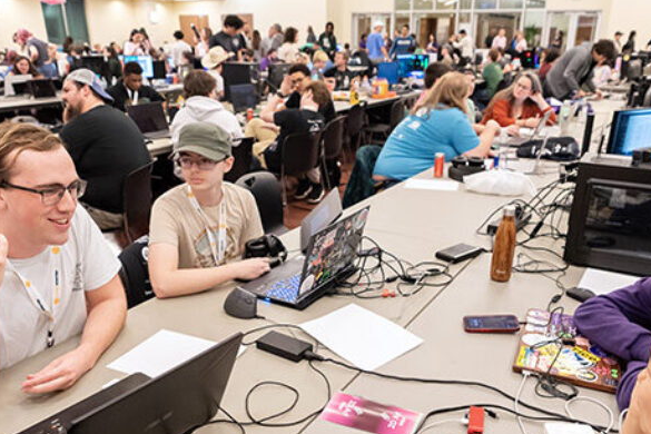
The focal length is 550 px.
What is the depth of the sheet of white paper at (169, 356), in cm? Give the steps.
Edges: (107, 367), (218, 342)
True size ≈ 32.2 cm
Apparent size = sqrt((218 - 107)^2 + (367 - 342)^2) = 114 px
Distance = focal length * true size / apparent size = 550 * 32.2 / 114 = 155.4 cm
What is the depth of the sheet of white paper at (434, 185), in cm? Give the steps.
Edges: (401, 182), (459, 186)
True size ≈ 35.3 cm
Apparent size = sqrt((459 - 401)^2 + (186 - 182)^2) = 58 px
Distance = focal length * true size / apparent size = 550 * 35.3 / 58 = 334.7 cm
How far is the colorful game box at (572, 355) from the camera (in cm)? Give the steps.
Edges: (517, 347), (619, 371)
True size ≈ 29.8 cm
Apparent size = sqrt((619 - 517)^2 + (371 - 347)^2) = 105 px
Distance = focal length * true size / apparent size = 550 * 29.8 / 105 = 156.1 cm
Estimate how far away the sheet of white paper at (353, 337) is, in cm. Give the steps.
Edges: (299, 325), (422, 343)
True size ≈ 37.8 cm
Apparent size = sqrt((422 - 299)^2 + (343 - 325)^2) = 124 px
Distance = focal length * true size / apparent size = 550 * 37.8 / 124 = 167.7 cm
